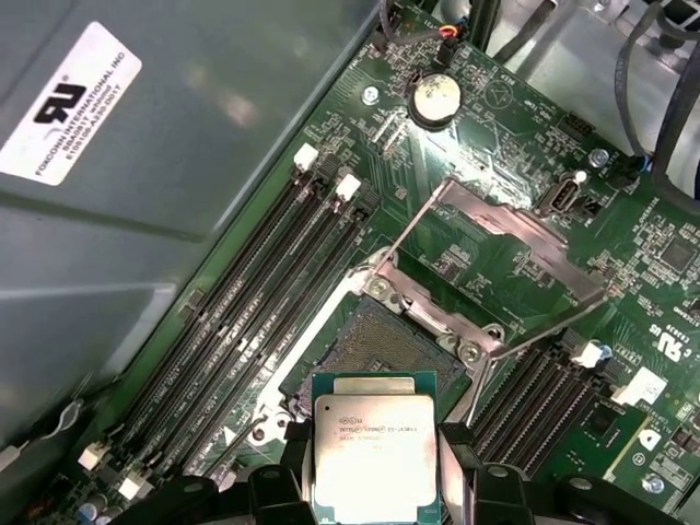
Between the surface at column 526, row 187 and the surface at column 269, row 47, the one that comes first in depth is the surface at column 269, row 47.
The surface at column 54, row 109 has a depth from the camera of 7.4 cm.
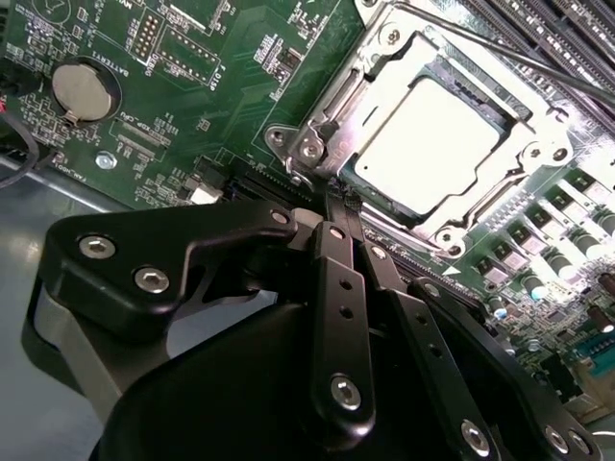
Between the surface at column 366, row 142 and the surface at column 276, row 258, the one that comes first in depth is the surface at column 276, row 258.
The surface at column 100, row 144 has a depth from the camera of 14.9 cm.
